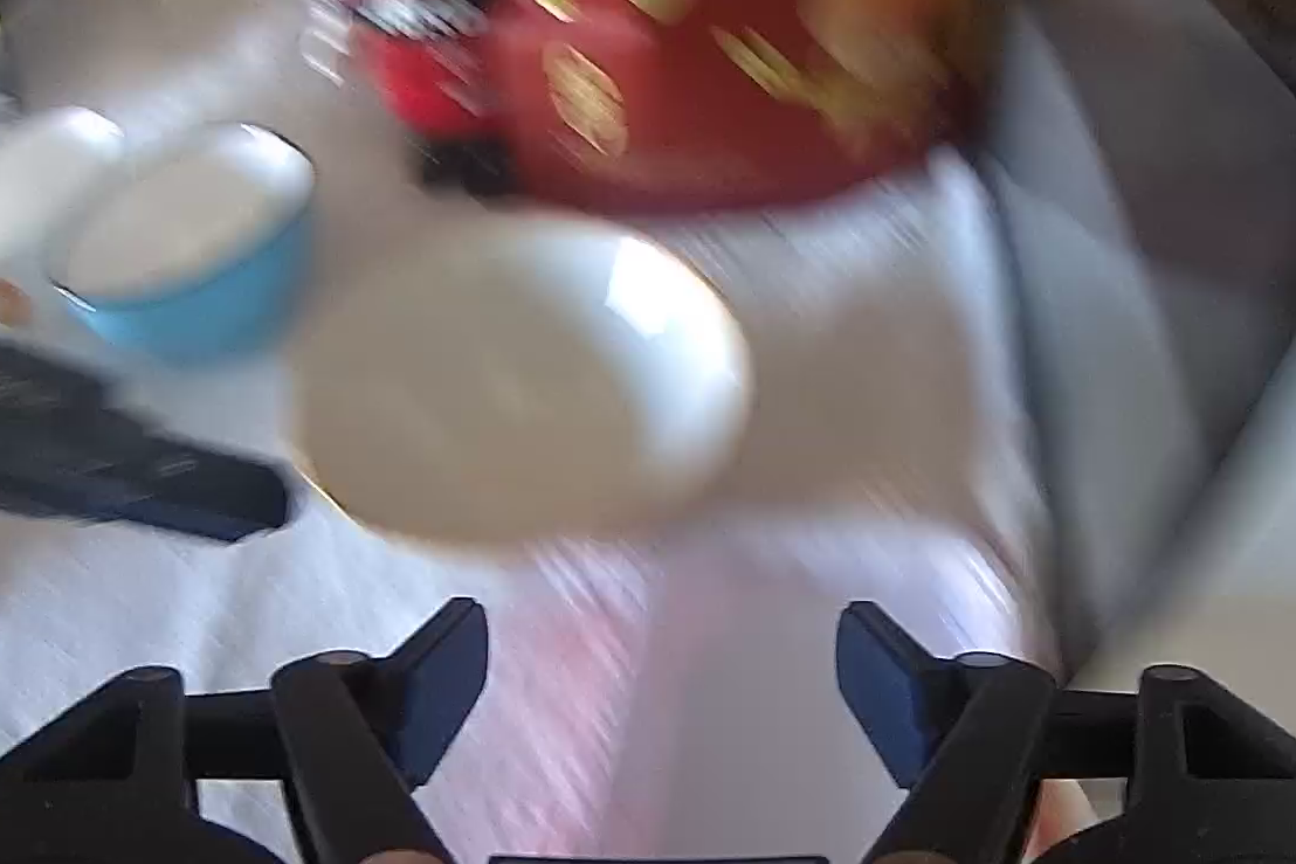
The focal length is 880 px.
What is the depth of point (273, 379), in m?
0.388
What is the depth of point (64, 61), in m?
0.526
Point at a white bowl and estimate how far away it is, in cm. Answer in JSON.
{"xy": [533, 374], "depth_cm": 37.1}
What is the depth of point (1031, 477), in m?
0.276
